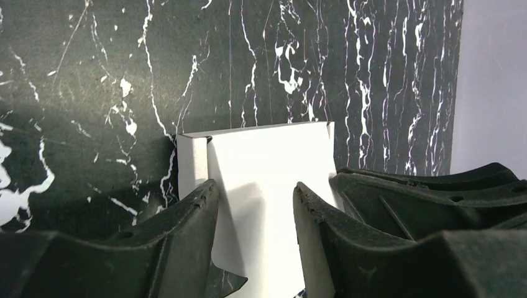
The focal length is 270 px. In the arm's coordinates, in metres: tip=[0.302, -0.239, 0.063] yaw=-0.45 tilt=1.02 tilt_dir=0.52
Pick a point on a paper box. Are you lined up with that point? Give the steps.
Paper box: at (256, 159)
Going straight down, the gripper lands at: (242, 180)
Offset right in the picture ~ 0.013 m
Offset up in the picture ~ 0.011 m
Picture right, in the arm's axes = (cos(yaw), sin(yaw)) = (cos(-0.45), sin(-0.45)) = (0.900, -0.435)
Picture up, in the arm's axes = (-sin(yaw), cos(yaw)) = (0.435, 0.900)
Move = offset right * picture right + offset up * picture up = 0.013 * (0.900, -0.435) + 0.011 * (0.435, 0.900) = (0.016, 0.004) m
Target = tip + move = (0.302, -0.239) + (0.016, 0.004) = (0.318, -0.235) m
Length of the move = sqrt(0.016**2 + 0.004**2) = 0.016 m
Lined up (within 0.02 m)? 0.016 < 0.02, so yes
